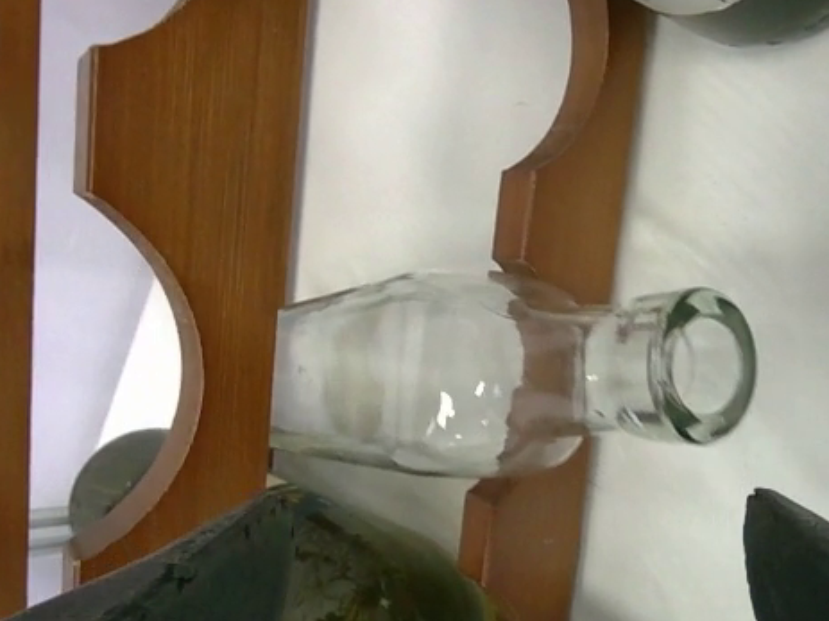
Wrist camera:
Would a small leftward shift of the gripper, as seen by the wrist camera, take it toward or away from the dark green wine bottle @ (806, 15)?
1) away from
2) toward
1

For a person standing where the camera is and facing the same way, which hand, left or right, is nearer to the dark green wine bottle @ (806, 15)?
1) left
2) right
2

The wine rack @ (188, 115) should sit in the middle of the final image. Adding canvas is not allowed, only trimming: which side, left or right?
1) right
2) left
1

